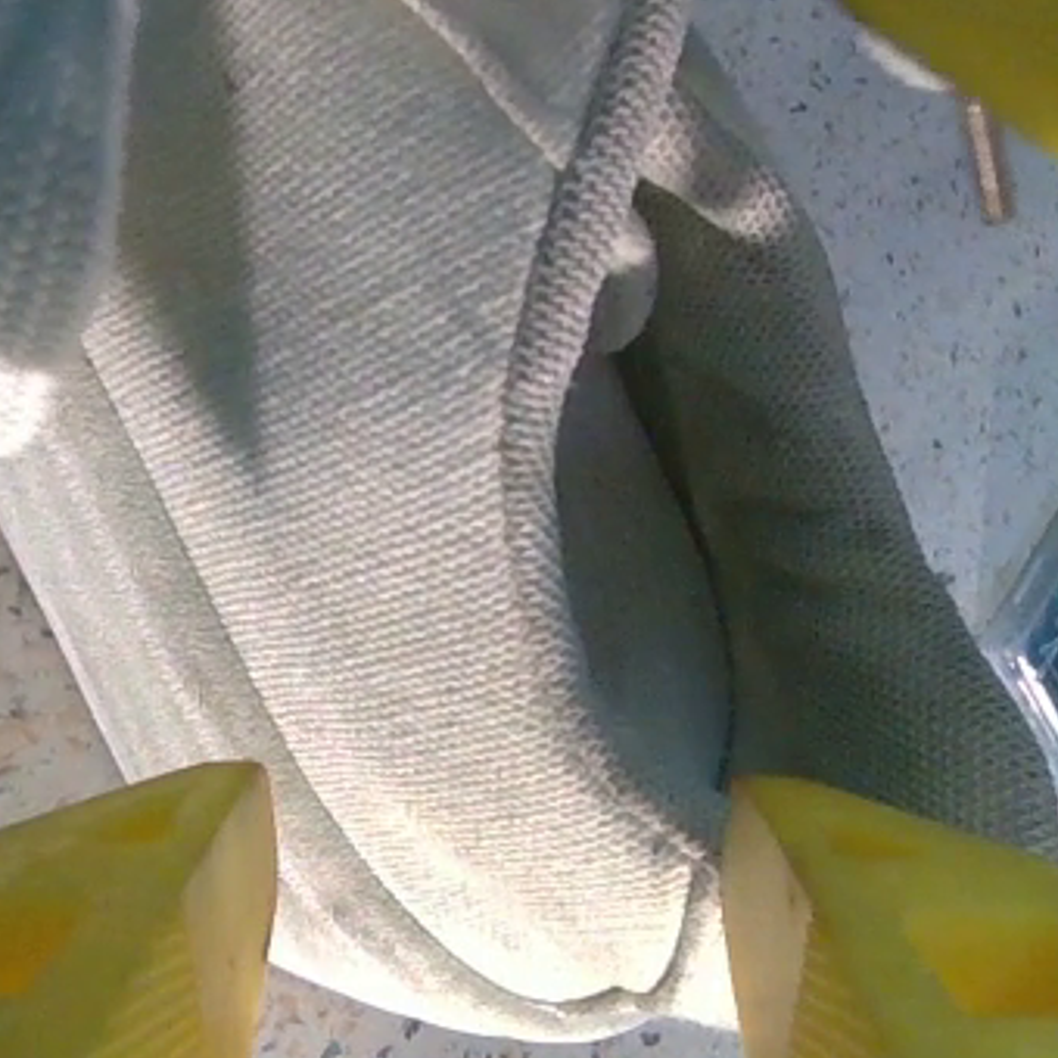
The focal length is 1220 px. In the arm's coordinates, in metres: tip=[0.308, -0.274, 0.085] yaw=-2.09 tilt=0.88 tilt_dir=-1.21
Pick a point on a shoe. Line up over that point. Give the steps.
Shoe: at (390, 458)
Going straight down, the gripper lands at: (433, 820)
Offset right in the image: about -0.010 m
Offset up in the image: about 0.029 m
Image right, in the arm's axes = (cos(yaw), sin(yaw)) = (cos(-2.09), sin(-2.09)) = (-0.496, -0.868)
Image up, in the arm's axes = (-sin(yaw), cos(yaw)) = (0.868, -0.496)
Move = offset right * image right + offset up * image up = -0.010 * (-0.496, -0.868) + 0.029 * (0.868, -0.496) = (0.030, -0.006) m
New position = tip + move = (0.308, -0.274) + (0.030, -0.006) = (0.338, -0.280) m
Distance to move = sqrt(0.030^2 + (-0.006)^2) = 0.031 m
Lined up to begin with (within 0.02 m)? 0.031 >= 0.02, so no
